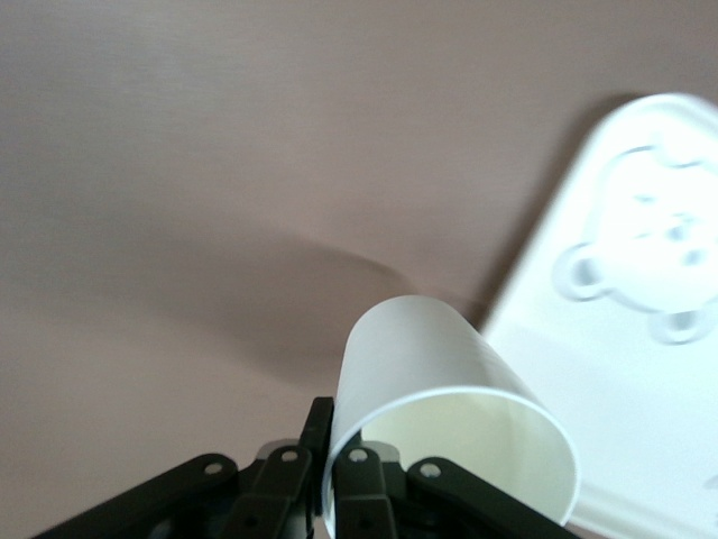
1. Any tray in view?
yes
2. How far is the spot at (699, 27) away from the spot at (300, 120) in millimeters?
187
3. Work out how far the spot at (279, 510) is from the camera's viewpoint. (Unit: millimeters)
92
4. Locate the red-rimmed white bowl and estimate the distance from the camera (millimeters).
red-rimmed white bowl not found
